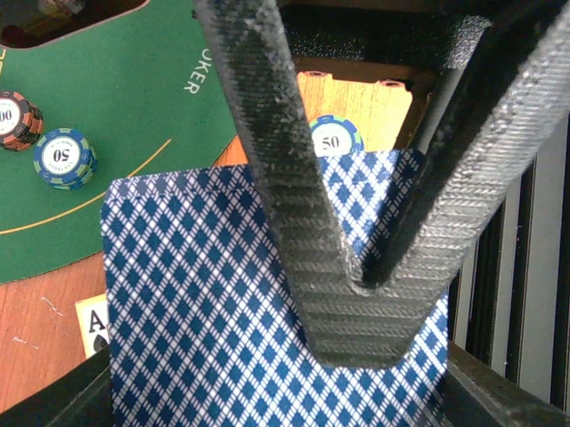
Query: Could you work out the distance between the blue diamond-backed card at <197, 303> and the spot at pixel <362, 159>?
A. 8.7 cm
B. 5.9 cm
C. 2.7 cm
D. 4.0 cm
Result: D
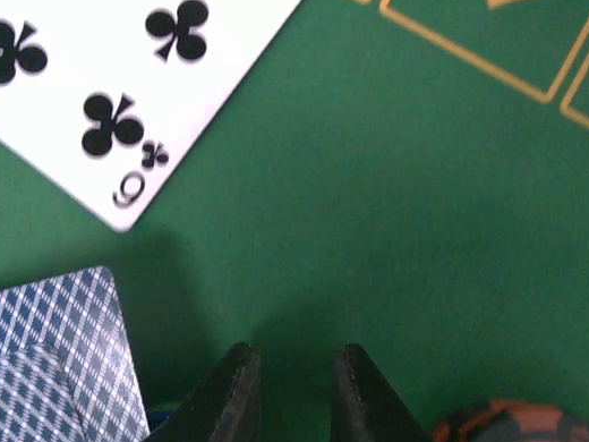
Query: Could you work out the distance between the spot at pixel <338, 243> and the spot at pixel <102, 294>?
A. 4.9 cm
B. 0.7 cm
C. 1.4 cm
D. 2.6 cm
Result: A
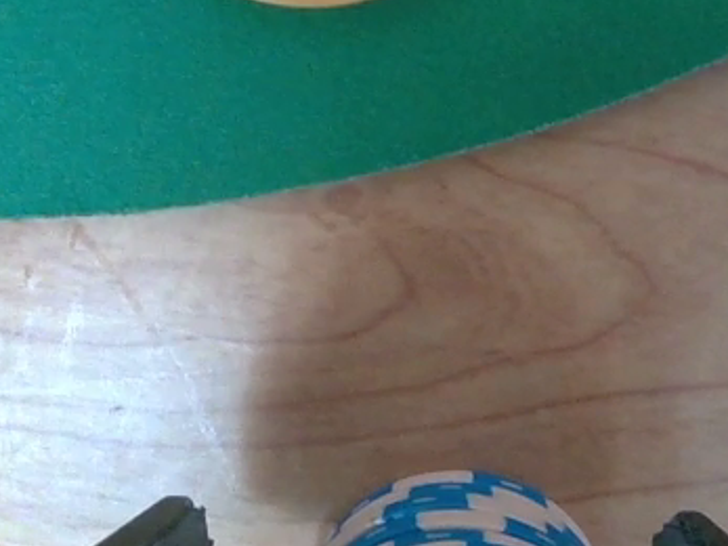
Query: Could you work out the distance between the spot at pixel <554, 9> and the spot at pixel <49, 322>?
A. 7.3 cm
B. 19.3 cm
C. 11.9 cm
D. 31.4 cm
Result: A
